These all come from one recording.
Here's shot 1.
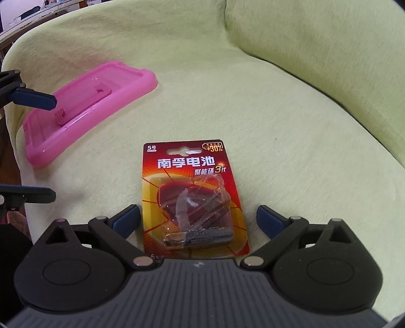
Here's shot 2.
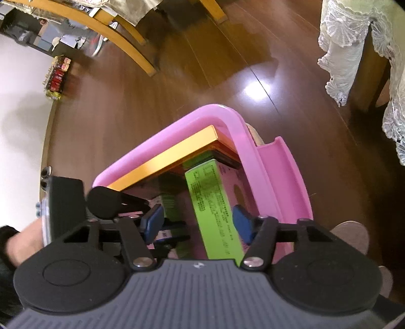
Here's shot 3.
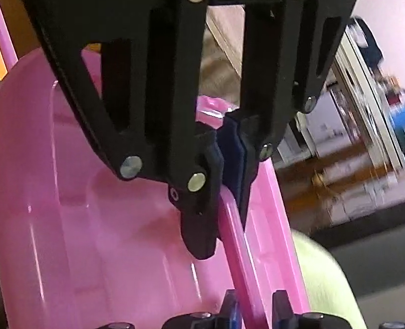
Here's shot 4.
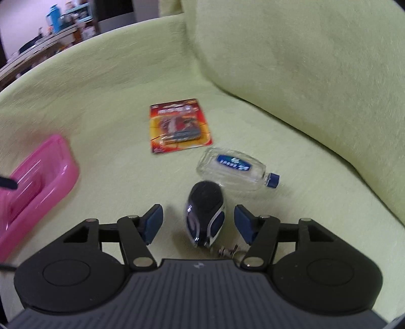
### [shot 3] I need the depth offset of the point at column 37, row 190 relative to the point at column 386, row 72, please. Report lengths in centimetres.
Approx. -273.9 cm

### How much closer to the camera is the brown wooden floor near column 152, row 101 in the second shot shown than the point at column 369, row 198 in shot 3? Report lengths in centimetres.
105.8 cm

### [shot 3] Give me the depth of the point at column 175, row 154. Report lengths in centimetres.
Approx. 10.6 cm

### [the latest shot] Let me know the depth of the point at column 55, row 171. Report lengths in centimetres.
Approx. 21.6 cm

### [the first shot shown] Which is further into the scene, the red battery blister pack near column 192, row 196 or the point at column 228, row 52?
The point at column 228, row 52

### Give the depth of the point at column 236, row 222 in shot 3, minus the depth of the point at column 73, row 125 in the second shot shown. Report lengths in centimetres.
-114.2 cm

